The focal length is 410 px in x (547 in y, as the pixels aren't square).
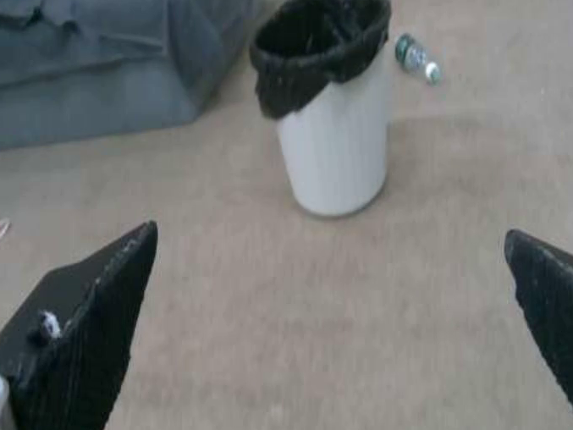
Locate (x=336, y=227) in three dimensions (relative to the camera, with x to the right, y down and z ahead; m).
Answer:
(0.097, 0.019, 0.809)

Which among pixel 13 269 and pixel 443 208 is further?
pixel 13 269

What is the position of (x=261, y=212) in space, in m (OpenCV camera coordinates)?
(-0.055, -0.002, 0.894)

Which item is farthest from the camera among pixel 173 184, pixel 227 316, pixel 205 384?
pixel 173 184

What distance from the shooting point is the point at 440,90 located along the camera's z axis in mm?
1042

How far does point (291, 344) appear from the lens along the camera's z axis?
0.658m

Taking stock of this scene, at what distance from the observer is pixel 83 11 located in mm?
1152

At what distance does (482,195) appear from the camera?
0.771 meters

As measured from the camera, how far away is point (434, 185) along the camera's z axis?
818 mm

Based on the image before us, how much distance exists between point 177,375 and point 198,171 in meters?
0.486

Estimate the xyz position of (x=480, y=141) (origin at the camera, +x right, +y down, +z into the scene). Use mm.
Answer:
(405, -114, 876)

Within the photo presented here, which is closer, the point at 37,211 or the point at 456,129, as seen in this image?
the point at 456,129

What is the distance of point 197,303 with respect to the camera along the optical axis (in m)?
0.763

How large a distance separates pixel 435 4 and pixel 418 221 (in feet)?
2.798

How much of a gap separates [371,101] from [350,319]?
0.284m

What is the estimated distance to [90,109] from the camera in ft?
4.279

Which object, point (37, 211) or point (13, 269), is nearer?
point (13, 269)

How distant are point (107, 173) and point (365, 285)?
0.817 metres

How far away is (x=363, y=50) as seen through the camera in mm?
662

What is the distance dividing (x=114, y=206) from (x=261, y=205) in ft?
1.350

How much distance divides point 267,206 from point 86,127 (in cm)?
77.1

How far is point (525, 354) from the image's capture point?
0.557 metres

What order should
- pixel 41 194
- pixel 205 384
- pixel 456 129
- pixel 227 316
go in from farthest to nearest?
pixel 41 194 → pixel 456 129 → pixel 227 316 → pixel 205 384
